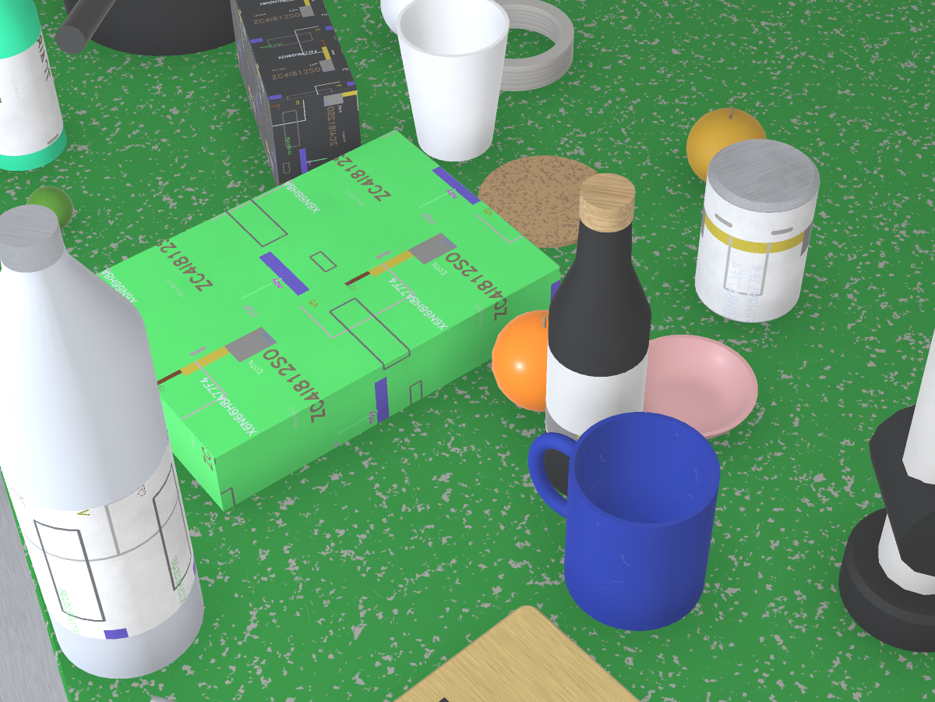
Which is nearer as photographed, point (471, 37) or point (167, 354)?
point (167, 354)

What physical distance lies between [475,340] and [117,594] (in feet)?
1.042

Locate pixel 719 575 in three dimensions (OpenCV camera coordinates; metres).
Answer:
(0.153, 0.136, 1.019)

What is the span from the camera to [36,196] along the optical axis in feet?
4.011

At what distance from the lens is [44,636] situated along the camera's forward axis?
72.37 inches

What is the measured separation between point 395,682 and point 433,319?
250 mm

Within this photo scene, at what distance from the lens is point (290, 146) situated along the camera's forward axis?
1225mm

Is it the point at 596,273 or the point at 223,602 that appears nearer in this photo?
the point at 596,273

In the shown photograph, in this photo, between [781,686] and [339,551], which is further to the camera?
[339,551]

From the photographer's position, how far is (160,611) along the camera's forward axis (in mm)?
944

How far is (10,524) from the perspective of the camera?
1.947 meters

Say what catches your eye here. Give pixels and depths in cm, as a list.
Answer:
- coaster (538,197): 125.8 cm
- cup (453,81): 122.8 cm

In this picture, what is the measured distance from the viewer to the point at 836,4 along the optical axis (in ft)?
4.707

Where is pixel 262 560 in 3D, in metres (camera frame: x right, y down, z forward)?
(-0.126, 0.128, 1.031)

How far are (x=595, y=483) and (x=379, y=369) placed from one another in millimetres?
163

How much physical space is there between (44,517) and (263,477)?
0.213 metres

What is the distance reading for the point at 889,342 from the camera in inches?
45.44

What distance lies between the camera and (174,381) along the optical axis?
1064mm
